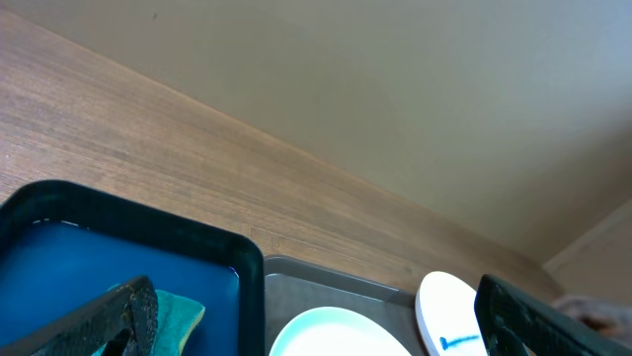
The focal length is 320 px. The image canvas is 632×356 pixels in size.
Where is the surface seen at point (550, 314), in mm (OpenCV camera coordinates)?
(50, 29, 68)

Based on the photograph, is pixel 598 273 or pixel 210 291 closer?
pixel 210 291

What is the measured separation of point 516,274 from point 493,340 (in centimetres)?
85.0

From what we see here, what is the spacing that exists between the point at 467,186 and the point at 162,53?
2.296 feet

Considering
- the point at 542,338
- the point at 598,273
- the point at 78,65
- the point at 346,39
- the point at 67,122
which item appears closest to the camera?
the point at 542,338

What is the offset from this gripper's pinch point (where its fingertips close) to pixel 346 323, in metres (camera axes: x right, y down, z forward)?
(0.031, 0.112, 0.228)

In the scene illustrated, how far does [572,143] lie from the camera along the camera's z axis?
2.412 feet

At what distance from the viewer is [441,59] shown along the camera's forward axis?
58.5 cm

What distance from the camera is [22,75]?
1.224 ft

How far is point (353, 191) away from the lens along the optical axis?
62.7 centimetres

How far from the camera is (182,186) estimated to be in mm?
374

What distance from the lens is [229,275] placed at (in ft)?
0.988

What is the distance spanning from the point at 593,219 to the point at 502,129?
0.493 metres

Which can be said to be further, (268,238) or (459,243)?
(459,243)

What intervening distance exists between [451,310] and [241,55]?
509 millimetres

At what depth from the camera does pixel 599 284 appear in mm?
854

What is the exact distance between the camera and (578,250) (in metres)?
0.922

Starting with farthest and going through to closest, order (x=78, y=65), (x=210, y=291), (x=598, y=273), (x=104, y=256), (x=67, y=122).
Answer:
(x=598, y=273)
(x=78, y=65)
(x=67, y=122)
(x=210, y=291)
(x=104, y=256)

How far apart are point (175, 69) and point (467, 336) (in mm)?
600

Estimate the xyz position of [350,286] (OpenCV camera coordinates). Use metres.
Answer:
(0.040, 0.128, 0.383)

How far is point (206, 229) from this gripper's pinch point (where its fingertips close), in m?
0.215

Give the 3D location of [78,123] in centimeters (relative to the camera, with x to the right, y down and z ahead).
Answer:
(-27.1, -6.4, 36.1)

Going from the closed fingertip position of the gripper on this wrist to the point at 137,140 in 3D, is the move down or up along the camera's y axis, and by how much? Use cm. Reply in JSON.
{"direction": "up", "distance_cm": 8.1}

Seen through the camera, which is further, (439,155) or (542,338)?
(439,155)

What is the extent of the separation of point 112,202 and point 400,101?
51.9 centimetres

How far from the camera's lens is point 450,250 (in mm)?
665

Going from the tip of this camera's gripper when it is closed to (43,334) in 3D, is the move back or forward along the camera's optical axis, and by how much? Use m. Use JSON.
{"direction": "back", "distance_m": 0.033}
